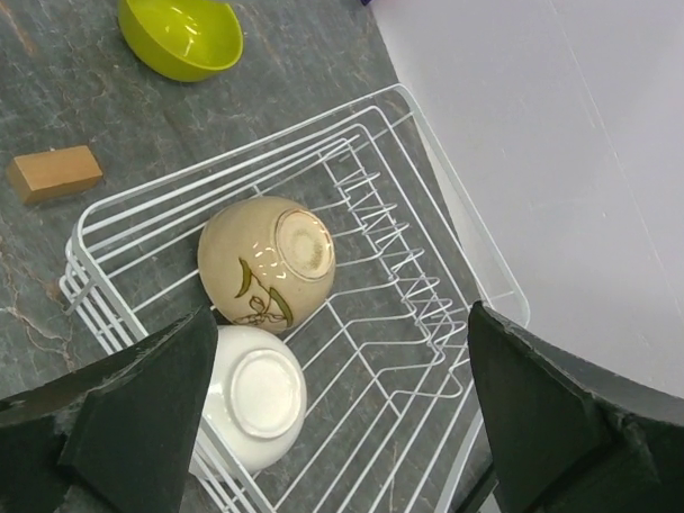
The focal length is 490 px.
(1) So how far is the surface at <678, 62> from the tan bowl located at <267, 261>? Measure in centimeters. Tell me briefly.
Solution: It comes to 55.4cm.
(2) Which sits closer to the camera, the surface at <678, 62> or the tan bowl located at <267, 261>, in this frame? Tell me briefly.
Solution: That's the tan bowl located at <267, 261>.
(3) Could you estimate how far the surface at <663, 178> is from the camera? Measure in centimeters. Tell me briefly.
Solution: 59.6cm from the camera.
